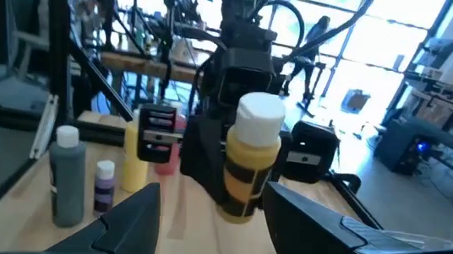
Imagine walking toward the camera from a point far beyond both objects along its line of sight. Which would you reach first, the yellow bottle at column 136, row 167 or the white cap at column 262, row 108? the yellow bottle
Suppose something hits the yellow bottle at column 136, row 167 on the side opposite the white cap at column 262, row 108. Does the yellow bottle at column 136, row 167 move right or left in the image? right
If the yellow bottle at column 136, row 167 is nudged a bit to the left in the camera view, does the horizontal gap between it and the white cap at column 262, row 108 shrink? no
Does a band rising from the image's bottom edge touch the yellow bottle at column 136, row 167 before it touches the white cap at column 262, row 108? yes
